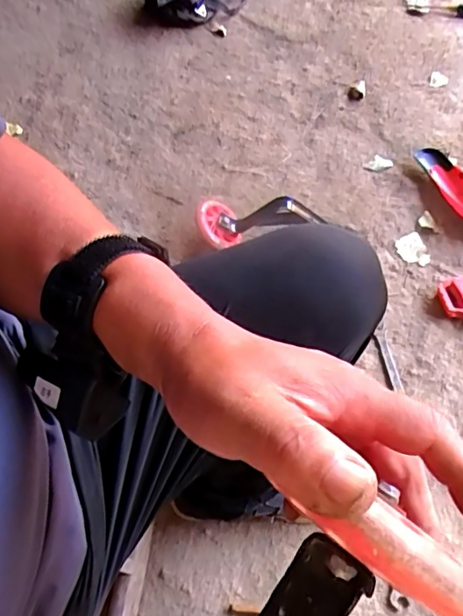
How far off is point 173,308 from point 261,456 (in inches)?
3.80

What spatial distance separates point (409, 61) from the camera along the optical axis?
1272 mm

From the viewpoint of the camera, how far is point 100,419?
281 millimetres

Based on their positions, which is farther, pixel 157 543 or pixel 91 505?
pixel 157 543

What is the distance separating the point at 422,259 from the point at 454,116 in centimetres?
39.4

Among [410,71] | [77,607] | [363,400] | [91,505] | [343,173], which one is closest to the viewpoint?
[363,400]

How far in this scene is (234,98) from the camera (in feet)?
4.20

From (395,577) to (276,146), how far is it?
1089 mm

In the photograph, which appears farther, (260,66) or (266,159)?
(260,66)

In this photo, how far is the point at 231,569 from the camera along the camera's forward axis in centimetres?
73.0

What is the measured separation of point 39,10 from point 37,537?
1.63 meters

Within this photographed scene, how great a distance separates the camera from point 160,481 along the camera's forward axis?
0.37 meters

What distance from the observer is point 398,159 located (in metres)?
1.08

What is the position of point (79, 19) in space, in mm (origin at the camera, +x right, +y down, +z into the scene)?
(-428, -812, 1473)

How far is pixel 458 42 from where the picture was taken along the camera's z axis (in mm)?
1275

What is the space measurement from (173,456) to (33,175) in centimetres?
20.4

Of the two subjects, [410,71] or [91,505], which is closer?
[91,505]

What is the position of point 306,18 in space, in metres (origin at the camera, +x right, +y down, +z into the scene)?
(0.220, -0.849, 1.544)

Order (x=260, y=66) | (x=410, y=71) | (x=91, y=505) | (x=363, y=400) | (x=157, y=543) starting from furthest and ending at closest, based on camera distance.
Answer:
(x=260, y=66)
(x=410, y=71)
(x=157, y=543)
(x=91, y=505)
(x=363, y=400)

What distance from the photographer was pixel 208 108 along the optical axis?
1252 millimetres

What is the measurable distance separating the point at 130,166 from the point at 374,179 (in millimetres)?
535

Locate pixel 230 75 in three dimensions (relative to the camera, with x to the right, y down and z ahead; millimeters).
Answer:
(-4, -580, 1312)

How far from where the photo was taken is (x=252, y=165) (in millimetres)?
1150
